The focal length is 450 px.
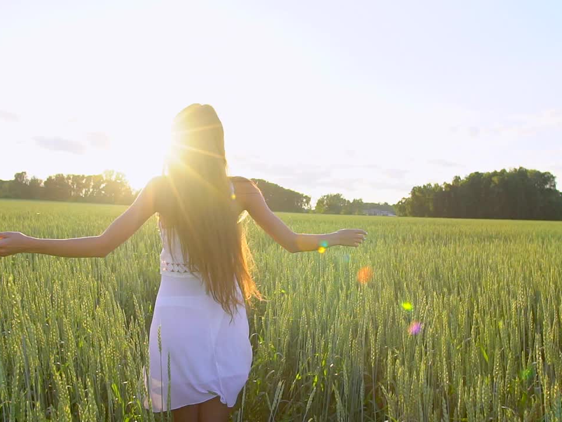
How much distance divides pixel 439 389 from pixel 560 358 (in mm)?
528

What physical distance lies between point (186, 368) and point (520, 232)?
1491 centimetres

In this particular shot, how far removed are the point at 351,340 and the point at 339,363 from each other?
0.23 metres

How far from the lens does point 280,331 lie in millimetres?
2361

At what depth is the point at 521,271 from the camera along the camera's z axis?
471 cm

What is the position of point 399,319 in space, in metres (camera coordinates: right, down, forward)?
(0.65, 0.59, 2.51)

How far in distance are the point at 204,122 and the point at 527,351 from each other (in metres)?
2.51

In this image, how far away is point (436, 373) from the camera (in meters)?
2.15

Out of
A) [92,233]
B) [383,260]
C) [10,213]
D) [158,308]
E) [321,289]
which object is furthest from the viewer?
[10,213]

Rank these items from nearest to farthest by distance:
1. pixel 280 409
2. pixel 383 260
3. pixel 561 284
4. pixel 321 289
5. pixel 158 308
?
pixel 158 308
pixel 280 409
pixel 321 289
pixel 561 284
pixel 383 260

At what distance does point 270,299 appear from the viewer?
3161mm

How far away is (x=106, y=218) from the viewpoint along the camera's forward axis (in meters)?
14.3

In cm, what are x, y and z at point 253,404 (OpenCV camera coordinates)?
(-12, 86, 199)

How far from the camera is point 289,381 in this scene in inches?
88.8

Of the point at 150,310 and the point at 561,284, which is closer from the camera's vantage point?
the point at 150,310

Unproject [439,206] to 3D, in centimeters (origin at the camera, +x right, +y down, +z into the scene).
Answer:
(2064, -57, 5989)

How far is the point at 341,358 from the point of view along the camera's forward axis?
2147 mm

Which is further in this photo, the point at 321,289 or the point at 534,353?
the point at 321,289

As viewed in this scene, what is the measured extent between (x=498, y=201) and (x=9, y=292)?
61484 millimetres

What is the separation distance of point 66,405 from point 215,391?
73 cm

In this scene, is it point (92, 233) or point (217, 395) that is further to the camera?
point (92, 233)

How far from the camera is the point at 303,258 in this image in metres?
4.76

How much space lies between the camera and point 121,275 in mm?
4016
